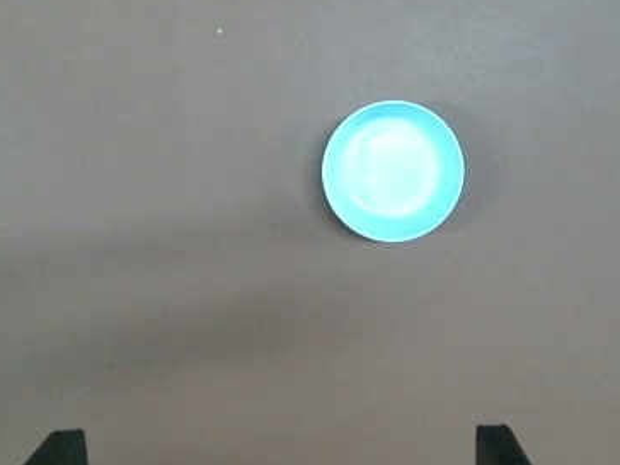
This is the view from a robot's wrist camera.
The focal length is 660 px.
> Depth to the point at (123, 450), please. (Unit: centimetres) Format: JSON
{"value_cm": 65.3}
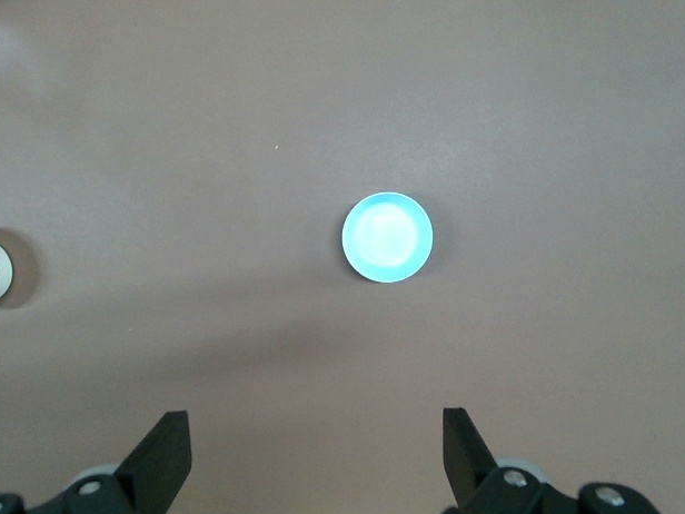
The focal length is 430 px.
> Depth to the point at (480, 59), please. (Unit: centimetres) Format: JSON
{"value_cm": 57.7}
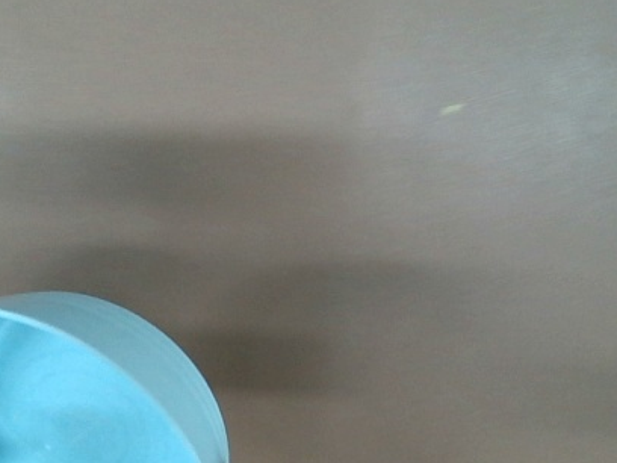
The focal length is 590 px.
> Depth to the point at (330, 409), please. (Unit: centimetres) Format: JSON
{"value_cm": 26.9}
